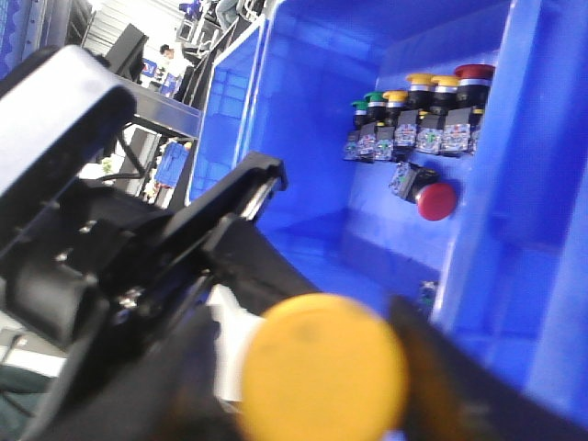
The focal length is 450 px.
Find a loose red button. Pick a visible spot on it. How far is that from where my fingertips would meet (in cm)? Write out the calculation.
Where the fingertips would meet: at (302, 334), depth ≈ 11.7 cm
Loose red button: at (433, 197), depth ≈ 42.9 cm
Forward = object depth − fingertip depth = 42.9 − 11.7 = 31.2 cm
Right of the fingertips ≈ 13.1 cm
Down from the fingertips ≈ -4.3 cm
Distance = √(forward² + right² + down²) = √(31.2² + 13.1² + (-4.3)²) = 34.1 cm
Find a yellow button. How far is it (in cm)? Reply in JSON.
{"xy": [322, 367], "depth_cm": 9.9}
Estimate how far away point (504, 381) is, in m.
0.075
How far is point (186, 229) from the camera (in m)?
0.176
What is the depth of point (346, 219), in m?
0.623
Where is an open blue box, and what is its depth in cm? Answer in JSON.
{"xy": [312, 139], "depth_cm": 59.5}
